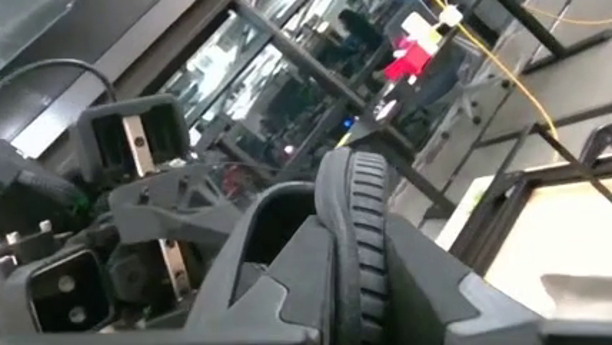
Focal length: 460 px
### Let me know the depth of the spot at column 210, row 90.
Roughly 4.01 m.

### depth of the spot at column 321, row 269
Roughly 0.08 m.

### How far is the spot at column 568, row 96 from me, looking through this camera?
Roughly 2.84 m.

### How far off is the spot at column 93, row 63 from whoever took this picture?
Roughly 3.51 m.

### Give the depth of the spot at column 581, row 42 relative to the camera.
Roughly 3.12 m.

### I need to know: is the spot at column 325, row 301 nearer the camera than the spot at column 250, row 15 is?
Yes.

